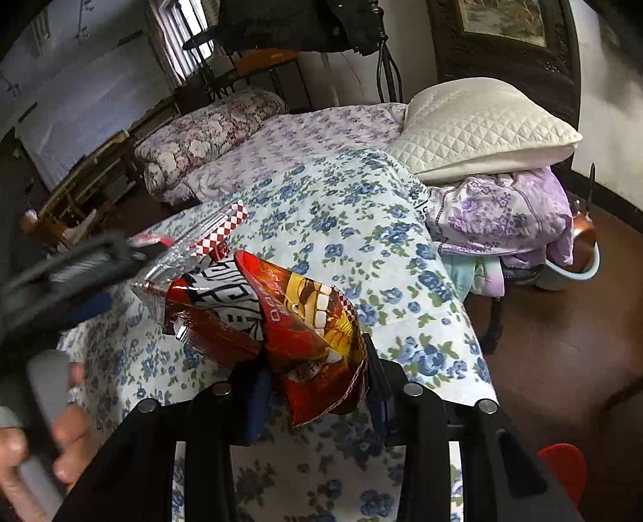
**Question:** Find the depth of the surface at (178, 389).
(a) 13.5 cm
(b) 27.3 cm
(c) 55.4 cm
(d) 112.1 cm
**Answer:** (a) 13.5 cm

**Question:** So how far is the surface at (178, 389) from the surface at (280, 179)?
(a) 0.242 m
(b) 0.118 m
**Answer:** (a) 0.242 m

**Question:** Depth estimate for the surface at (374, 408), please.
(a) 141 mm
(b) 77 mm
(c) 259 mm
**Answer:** (b) 77 mm

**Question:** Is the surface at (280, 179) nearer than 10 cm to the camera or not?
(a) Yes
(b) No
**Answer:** (b) No

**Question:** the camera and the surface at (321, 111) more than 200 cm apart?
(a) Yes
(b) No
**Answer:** (b) No

